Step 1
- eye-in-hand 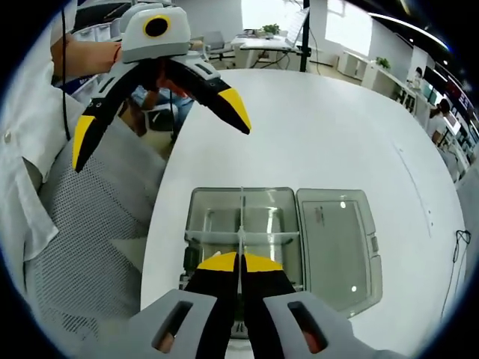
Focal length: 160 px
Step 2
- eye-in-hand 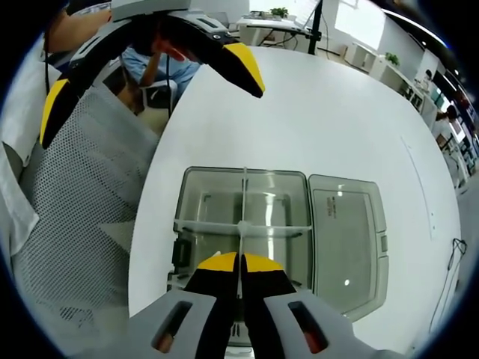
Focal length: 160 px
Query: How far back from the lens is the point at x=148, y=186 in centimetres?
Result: 18.8 centimetres
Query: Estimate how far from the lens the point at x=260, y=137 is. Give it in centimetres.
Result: 22.2 centimetres
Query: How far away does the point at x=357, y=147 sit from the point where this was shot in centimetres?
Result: 21.7 centimetres
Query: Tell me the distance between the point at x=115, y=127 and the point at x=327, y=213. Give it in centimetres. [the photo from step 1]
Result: 32.1 centimetres
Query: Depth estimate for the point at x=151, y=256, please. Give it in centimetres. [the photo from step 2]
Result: 14.8 centimetres
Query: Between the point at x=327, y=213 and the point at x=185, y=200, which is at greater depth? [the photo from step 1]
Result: The point at x=185, y=200
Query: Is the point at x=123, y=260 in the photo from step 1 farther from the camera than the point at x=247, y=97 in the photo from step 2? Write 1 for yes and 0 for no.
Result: 0
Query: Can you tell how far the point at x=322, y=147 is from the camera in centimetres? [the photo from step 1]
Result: 26.8 centimetres
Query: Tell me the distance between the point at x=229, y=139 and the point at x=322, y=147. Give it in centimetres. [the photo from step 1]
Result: 18.0 centimetres
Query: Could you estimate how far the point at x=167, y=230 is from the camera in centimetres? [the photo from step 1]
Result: 19.7 centimetres
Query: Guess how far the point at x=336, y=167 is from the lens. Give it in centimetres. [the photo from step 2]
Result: 19.8 centimetres
